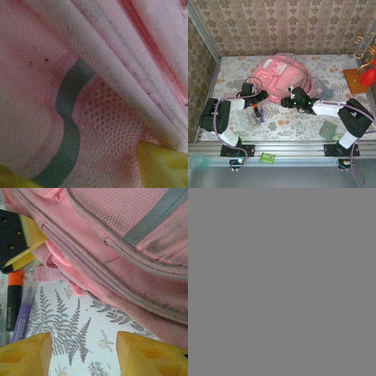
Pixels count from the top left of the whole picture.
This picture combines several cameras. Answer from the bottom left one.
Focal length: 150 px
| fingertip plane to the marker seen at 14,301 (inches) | 5 |
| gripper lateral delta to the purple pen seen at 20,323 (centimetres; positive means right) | -9 |
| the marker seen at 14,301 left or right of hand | left |
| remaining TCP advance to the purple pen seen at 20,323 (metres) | 0.11 |
